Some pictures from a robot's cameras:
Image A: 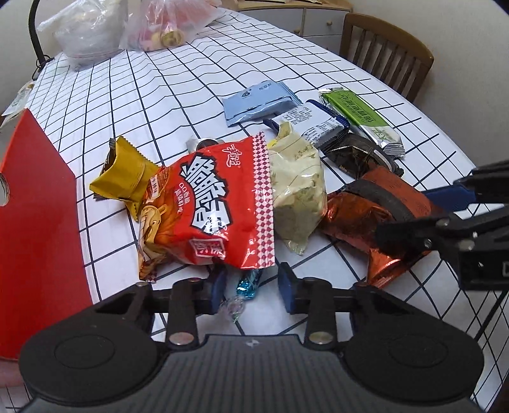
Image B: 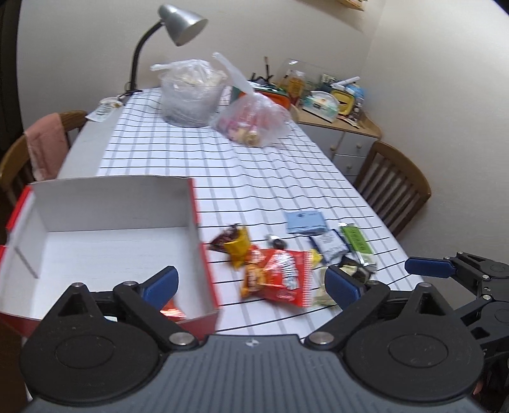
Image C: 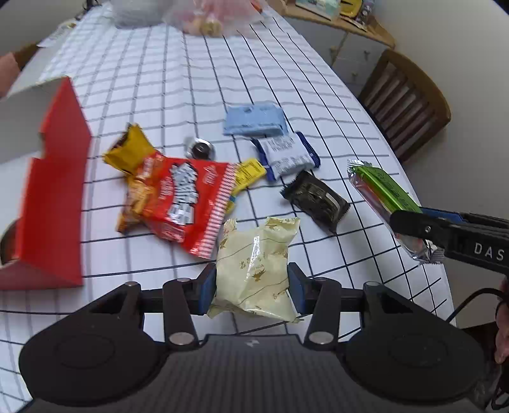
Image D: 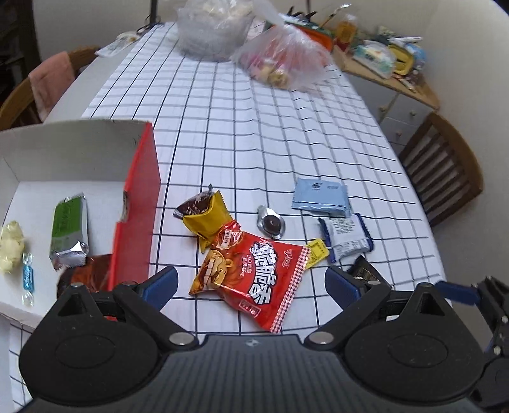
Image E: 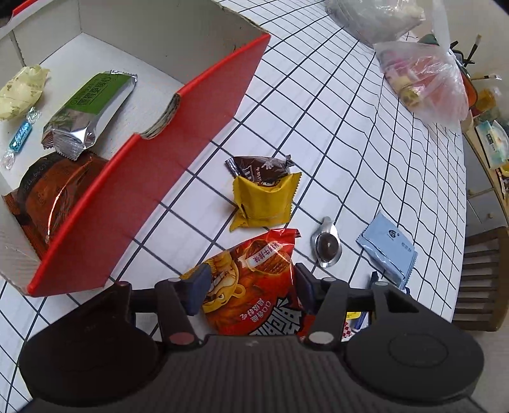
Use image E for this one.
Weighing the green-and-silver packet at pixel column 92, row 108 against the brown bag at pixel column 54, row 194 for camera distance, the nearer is the brown bag.
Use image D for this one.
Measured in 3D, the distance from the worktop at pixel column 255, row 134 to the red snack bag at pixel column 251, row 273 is 25.7 centimeters.
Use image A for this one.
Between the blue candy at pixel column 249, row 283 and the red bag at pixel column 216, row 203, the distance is 5.8 centimeters.
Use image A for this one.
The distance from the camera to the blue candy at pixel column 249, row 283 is 15.4 centimeters.
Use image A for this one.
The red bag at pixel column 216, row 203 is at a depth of 13.8 centimeters.
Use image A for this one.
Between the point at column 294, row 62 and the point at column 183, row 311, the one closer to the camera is the point at column 183, row 311.
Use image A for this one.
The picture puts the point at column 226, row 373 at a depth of 4.6 centimeters.
